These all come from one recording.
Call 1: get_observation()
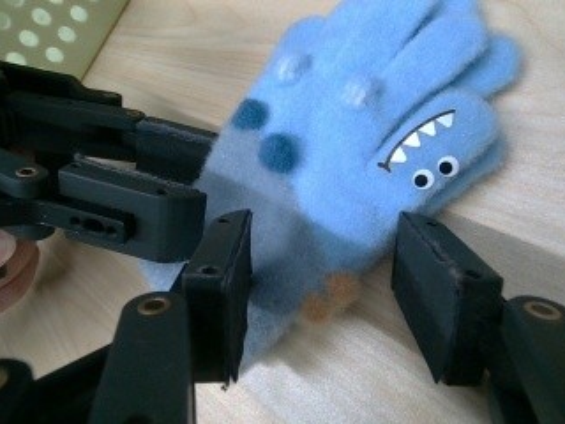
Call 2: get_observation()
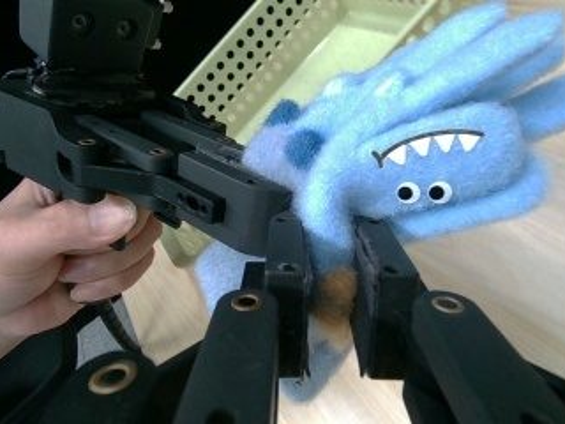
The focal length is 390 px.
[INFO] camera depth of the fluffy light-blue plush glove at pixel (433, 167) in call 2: 8 centimeters
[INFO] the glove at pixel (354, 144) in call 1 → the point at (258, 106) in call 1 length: 4 centimeters
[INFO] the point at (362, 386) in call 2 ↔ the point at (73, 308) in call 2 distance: 17 centimeters
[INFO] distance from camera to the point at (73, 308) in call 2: 21 centimeters
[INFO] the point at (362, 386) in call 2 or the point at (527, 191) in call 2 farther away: the point at (362, 386) in call 2
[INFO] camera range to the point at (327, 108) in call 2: 10 centimeters
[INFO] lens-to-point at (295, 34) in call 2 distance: 41 centimeters
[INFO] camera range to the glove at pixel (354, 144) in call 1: 12 centimeters
